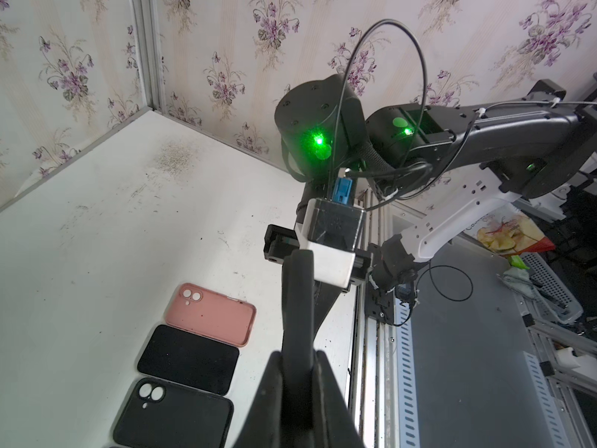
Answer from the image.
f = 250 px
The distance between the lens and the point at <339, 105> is 19.9 centimetres.
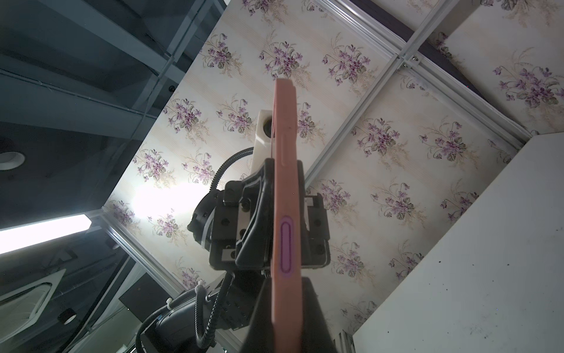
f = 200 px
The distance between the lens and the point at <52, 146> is 203.8 centimetres.
